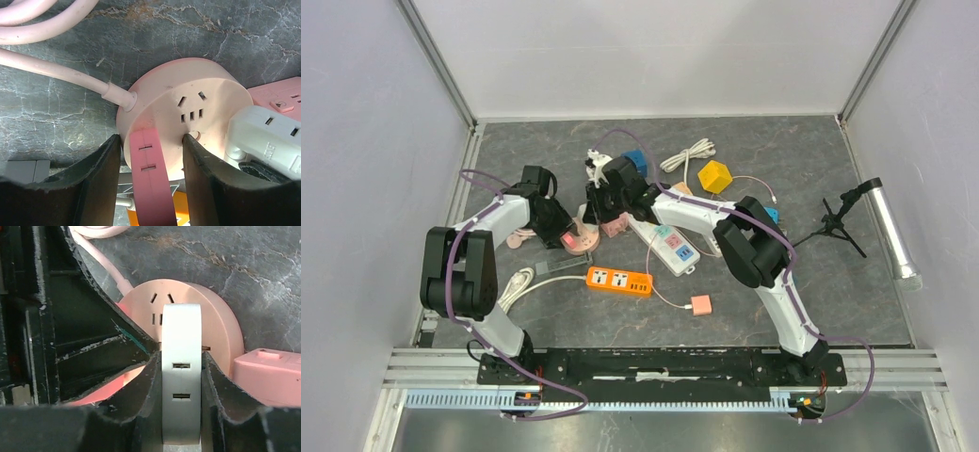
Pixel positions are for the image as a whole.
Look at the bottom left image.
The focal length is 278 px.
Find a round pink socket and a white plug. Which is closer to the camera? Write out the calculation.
Round pink socket: pixel (215, 314), depth ≈ 16.9 cm
White plug: pixel (182, 324), depth ≈ 11.6 cm
Comparison: 11.6 < 16.9
Closer: white plug
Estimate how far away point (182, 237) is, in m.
0.211
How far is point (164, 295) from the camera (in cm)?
18.6
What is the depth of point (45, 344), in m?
0.118
